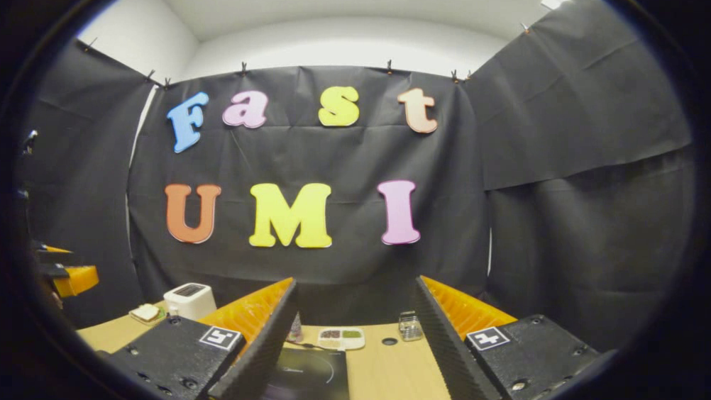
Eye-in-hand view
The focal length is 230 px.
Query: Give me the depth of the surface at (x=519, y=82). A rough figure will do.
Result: 0.66 m.
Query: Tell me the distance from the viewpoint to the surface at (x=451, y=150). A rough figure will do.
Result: 1.03 m.
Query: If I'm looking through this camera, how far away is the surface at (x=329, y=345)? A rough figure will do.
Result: 0.59 m.
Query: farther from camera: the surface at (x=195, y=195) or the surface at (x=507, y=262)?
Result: The surface at (x=195, y=195).
